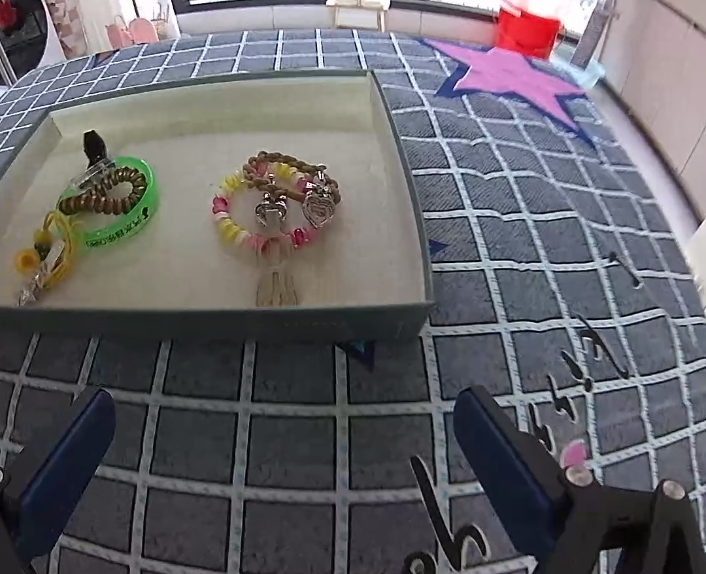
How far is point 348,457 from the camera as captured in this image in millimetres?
160

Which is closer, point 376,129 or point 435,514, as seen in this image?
point 435,514

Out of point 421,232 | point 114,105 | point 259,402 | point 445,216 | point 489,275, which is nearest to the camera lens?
point 259,402

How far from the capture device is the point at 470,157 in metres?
0.280

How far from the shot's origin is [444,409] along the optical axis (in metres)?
0.175

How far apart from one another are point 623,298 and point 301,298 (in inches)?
7.93

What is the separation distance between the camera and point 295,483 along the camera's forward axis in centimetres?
15.2

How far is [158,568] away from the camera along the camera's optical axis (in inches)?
4.82

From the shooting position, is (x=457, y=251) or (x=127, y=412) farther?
(x=457, y=251)

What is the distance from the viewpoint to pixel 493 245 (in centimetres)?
22.9

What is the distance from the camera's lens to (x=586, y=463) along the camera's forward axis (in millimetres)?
160

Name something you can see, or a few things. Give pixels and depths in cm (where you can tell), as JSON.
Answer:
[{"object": "shallow green box", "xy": [189, 318], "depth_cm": 15.9}, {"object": "dark clip", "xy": [95, 146], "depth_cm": 22.5}, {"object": "grey checked cloth", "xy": [294, 485], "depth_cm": 15.1}, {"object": "brown coil hair tie", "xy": [104, 194]}, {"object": "pink-and-yellow bead bracelet", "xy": [268, 223]}, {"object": "green bangle", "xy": [147, 210]}]

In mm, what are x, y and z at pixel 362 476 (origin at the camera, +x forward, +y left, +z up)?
(156, -6, -79)

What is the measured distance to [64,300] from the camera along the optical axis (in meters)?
0.185

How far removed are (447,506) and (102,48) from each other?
2123 millimetres

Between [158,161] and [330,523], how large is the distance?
253mm

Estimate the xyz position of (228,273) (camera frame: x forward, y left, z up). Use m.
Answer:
(0.204, 0.065, 0.007)

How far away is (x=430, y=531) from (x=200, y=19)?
2216 mm
